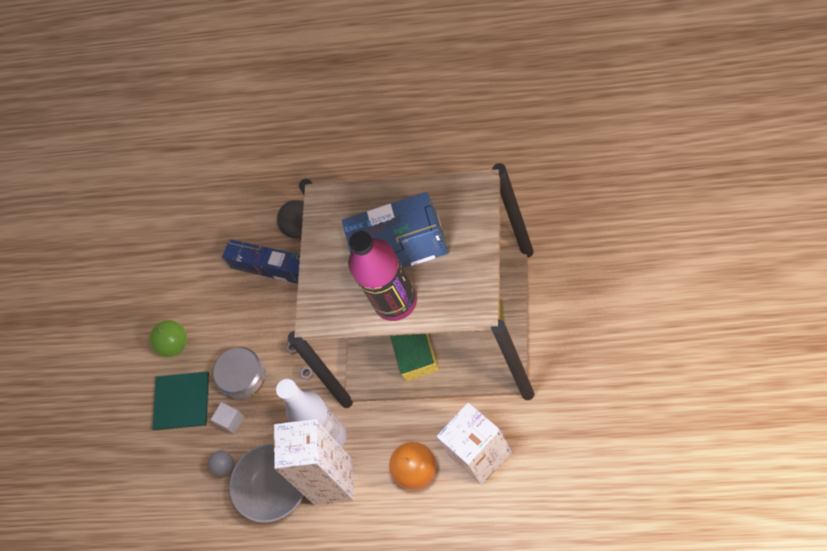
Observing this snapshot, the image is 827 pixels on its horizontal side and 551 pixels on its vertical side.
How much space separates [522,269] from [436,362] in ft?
0.685

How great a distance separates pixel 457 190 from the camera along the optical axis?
6.672ft

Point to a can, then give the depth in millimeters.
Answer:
[239, 373], 2278 millimeters

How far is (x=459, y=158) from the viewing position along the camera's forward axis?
7.850 feet

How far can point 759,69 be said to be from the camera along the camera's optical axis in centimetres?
233.5

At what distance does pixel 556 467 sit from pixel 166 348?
2.240ft

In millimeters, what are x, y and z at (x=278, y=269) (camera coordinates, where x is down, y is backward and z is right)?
(-9, -2326, -227)

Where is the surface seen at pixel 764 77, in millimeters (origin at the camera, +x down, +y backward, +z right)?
(-334, -2326, 592)

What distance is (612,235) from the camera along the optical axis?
227.0 cm

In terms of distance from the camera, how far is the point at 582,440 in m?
2.139

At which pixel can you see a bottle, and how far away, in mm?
[310, 409], 2082 mm

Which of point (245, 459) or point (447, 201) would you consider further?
point (245, 459)

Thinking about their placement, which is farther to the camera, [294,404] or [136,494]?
[136,494]

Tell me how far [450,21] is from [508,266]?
51.6cm

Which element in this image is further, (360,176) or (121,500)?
(360,176)

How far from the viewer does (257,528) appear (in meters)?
2.197

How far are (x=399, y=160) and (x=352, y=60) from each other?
23.7cm

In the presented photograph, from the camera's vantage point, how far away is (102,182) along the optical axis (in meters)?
2.538

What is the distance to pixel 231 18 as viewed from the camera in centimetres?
262.9
